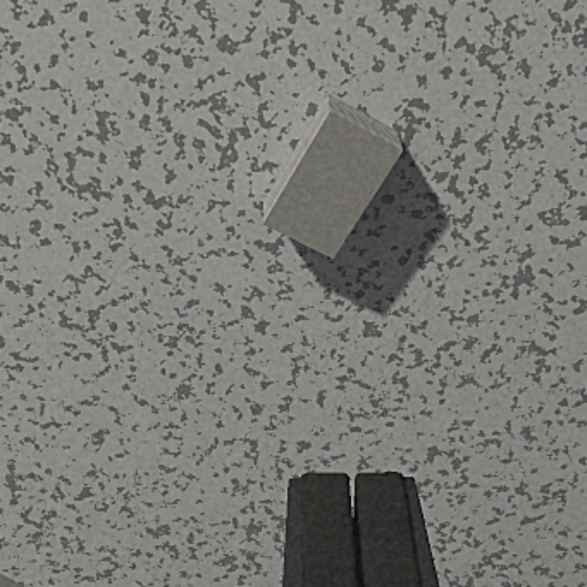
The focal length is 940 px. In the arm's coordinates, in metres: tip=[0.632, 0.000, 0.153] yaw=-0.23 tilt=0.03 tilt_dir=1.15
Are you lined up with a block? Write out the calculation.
Block: at (331, 176)
Going straight down, the gripper lands at: (323, 228)
Gap right in the picture ≈ 0.002 m
Gap up in the picture ≈ 0.016 m
Picture right, in the arm's axes = (cos(yaw), sin(yaw)) = (cos(-0.23), sin(-0.23)) = (0.974, -0.228)
Picture up, in the arm's axes = (-sin(yaw), cos(yaw)) = (0.228, 0.974)
Move = gap right × picture right + gap up × picture up = 0.002 × (0.974, -0.228) + 0.016 × (0.228, 0.974) = (0.006, 0.015) m
Goal = tip + move = (0.632, 0.000) + (0.006, 0.015) = (0.638, 0.015) m
Distance to move = √(0.006² + 0.015²) = 0.016 m
Lined up (within 0.02 m)? 0.016 < 0.02, so yes
